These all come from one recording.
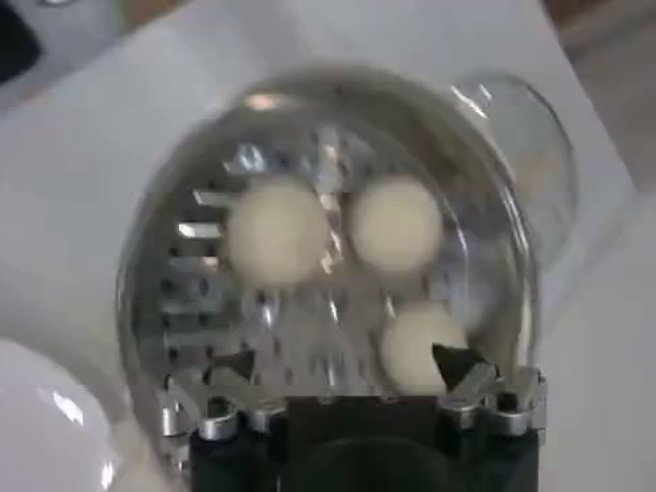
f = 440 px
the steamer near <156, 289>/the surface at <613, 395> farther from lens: The surface at <613, 395>
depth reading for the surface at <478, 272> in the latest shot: 0.373 m
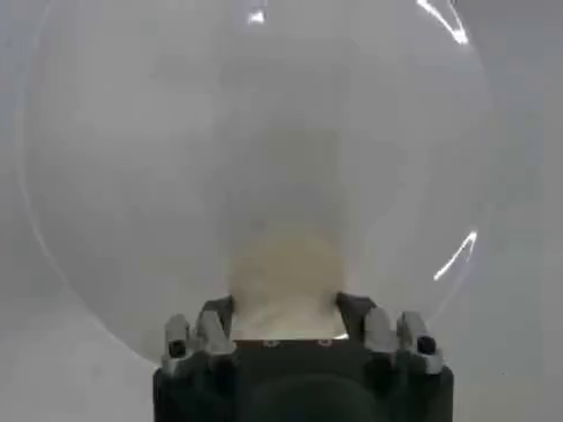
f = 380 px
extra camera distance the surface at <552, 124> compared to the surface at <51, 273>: 0.103 m
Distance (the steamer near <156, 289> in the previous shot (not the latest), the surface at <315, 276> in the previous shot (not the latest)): 0.114 m
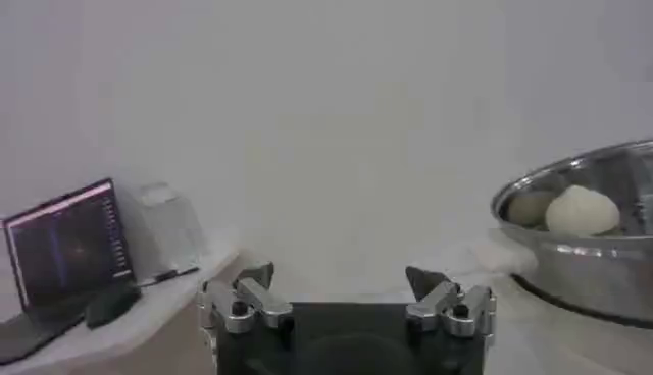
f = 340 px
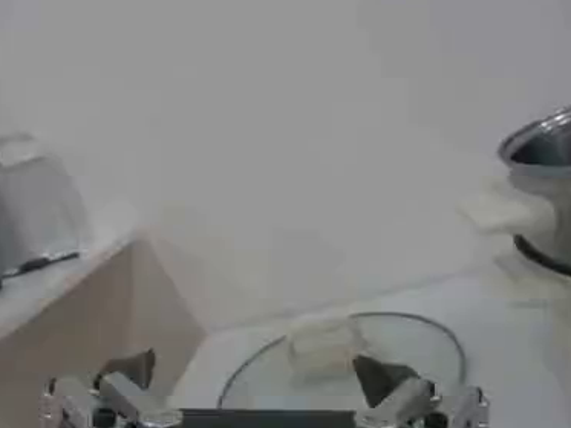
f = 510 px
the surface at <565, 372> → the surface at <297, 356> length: 0.281 m
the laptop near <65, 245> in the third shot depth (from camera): 0.829 m
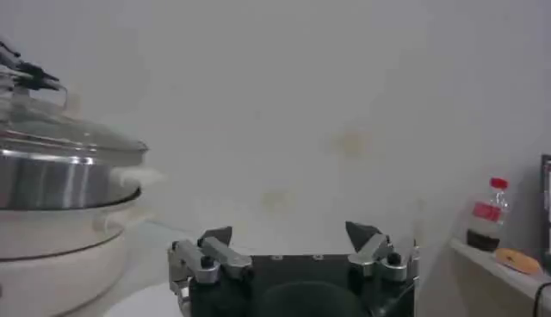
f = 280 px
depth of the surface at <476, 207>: 0.636 m
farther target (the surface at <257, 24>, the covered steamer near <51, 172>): The surface at <257, 24>
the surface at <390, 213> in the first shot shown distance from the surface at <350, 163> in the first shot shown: 0.066 m
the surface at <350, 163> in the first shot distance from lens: 0.355 m
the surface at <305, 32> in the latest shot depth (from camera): 0.666 m
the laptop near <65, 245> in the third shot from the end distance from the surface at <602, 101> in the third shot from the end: 1.195 m
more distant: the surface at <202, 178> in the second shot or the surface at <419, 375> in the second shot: The surface at <202, 178> in the second shot
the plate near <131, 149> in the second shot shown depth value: 0.226 m
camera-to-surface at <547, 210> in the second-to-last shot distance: 0.342 m
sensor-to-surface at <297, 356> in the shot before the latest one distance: 0.602 m
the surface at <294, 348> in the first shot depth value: 0.325 m
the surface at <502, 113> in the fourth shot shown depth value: 0.684 m
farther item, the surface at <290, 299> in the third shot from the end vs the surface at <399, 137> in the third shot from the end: The surface at <290, 299> in the third shot from the end
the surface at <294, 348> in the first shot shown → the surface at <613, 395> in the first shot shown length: 0.392 m
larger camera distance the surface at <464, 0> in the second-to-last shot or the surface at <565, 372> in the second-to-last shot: The surface at <464, 0> in the second-to-last shot
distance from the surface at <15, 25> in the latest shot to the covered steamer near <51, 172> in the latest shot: 0.700 m
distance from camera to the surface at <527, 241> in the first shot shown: 0.328 m
